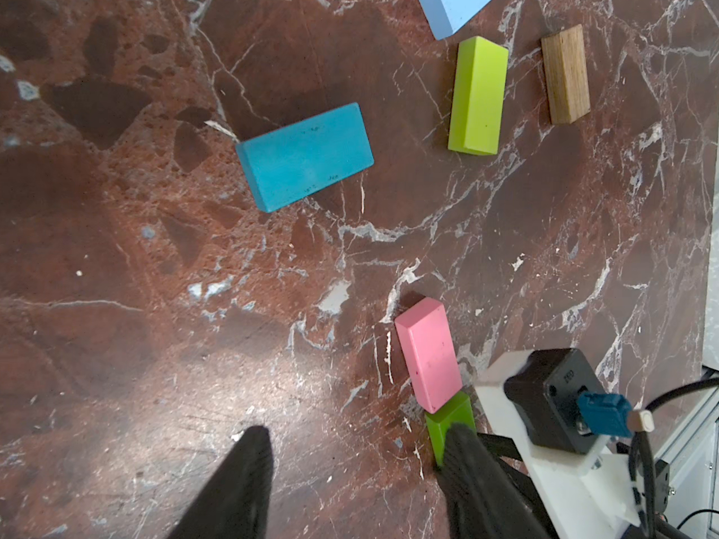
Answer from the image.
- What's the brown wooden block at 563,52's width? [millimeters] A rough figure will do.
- 31 mm
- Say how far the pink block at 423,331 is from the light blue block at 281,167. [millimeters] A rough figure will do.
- 122 mm
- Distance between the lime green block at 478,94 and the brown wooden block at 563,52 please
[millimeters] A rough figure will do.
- 91 mm
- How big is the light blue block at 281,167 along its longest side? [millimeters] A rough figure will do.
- 61 mm
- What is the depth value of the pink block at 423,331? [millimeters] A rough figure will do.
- 223 mm
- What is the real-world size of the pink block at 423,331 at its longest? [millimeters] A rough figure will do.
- 64 mm
